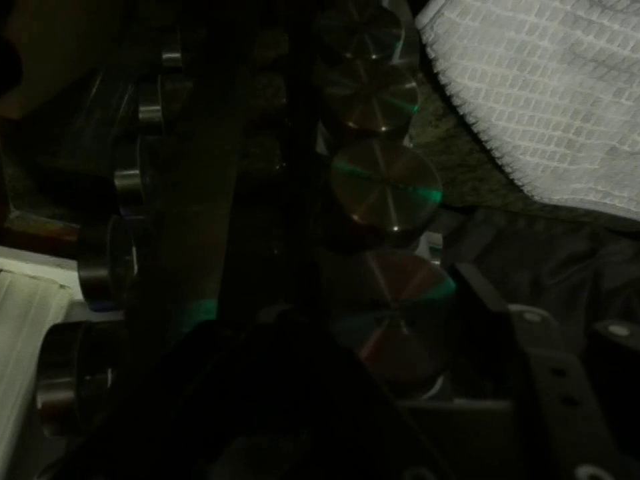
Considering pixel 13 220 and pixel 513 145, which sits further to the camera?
pixel 13 220

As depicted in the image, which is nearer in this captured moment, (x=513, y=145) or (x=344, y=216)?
(x=344, y=216)

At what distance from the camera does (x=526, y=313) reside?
13.0 centimetres

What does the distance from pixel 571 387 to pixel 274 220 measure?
100mm

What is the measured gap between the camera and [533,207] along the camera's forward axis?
1.786ft

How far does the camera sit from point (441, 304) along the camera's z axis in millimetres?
135

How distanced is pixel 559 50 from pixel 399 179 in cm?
31.6

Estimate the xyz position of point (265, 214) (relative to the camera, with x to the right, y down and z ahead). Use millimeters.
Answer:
(-19, -9, 165)

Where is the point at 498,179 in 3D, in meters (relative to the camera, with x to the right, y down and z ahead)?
(0.181, -0.062, 0.511)

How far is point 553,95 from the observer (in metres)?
0.43

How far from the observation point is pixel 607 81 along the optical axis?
0.43 meters

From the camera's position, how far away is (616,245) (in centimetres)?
57.8

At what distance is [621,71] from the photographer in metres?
0.42

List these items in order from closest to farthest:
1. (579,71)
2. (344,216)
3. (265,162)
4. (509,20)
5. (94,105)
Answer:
(344,216), (265,162), (509,20), (579,71), (94,105)

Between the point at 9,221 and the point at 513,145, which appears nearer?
the point at 513,145

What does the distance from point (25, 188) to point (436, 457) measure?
55.6 cm

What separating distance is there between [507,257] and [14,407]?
1.814ft

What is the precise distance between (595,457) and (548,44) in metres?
0.39

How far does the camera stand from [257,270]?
154mm

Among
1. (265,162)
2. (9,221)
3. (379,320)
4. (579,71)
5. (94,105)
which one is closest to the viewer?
(379,320)

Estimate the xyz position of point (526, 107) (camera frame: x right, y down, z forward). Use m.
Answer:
(0.177, -0.114, 0.432)

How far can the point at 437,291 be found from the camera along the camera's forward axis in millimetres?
136

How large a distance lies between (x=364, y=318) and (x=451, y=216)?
0.44 m
